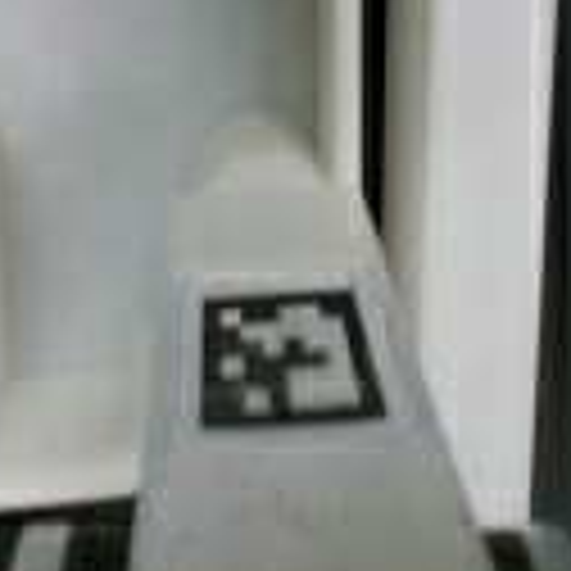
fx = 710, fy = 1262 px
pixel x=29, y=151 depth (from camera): 6 in
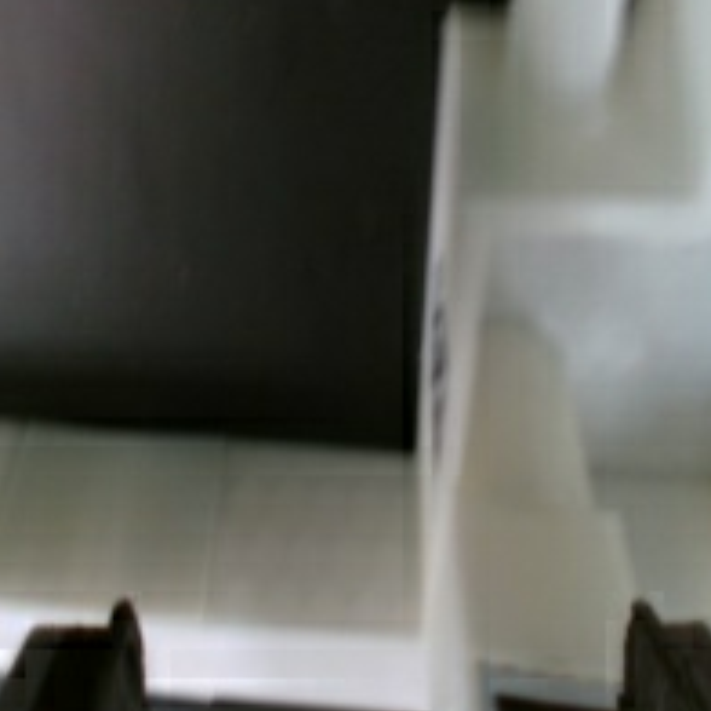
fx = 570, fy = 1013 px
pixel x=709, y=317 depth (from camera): 5 in
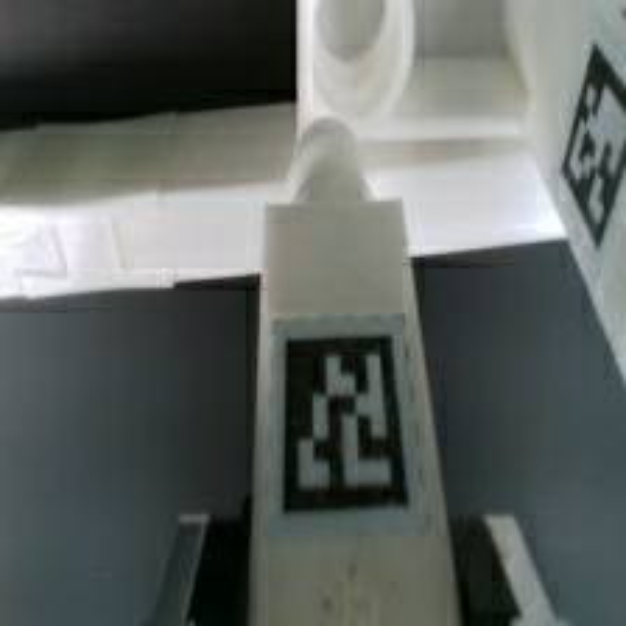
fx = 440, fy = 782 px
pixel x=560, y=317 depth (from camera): 8 in
